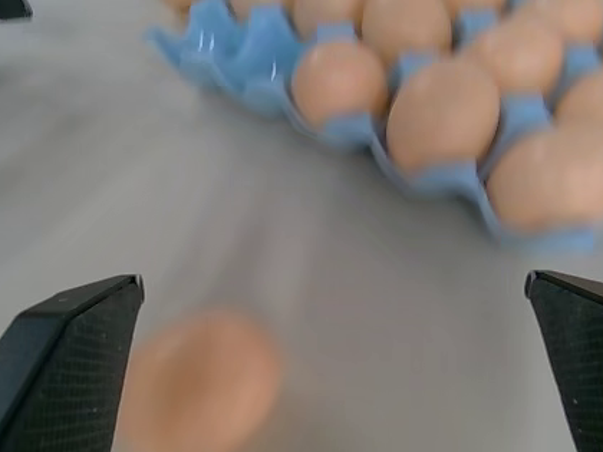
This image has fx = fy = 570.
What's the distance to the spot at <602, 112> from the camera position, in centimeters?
21.3 centimeters
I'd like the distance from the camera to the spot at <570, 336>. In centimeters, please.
8.9 centimeters
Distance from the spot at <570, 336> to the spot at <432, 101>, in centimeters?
13.8 centimeters
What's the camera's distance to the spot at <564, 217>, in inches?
7.5 inches
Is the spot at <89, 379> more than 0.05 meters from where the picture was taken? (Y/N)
Y
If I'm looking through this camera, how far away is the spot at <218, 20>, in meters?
0.312 meters
